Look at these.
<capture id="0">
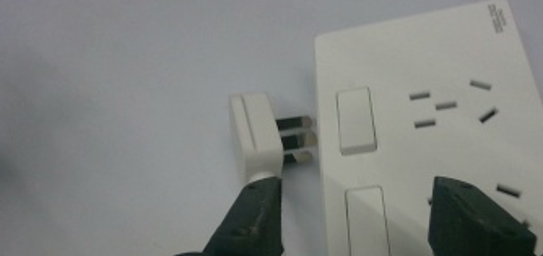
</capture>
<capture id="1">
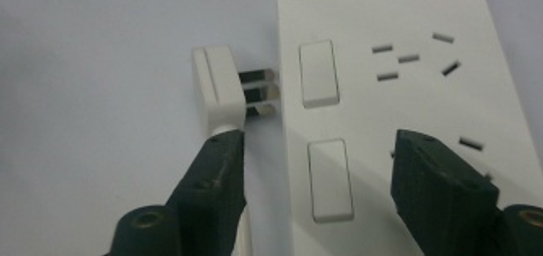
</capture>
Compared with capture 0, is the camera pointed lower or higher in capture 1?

lower

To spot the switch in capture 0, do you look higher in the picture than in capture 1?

no

